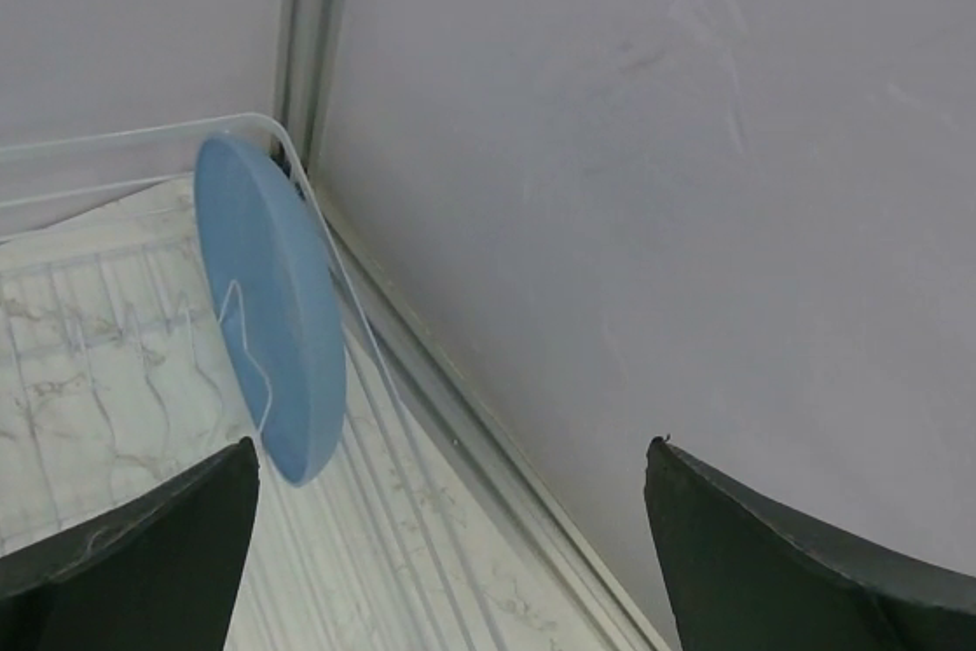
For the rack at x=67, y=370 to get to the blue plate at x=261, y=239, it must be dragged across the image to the right.
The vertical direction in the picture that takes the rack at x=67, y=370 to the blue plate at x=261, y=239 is up.
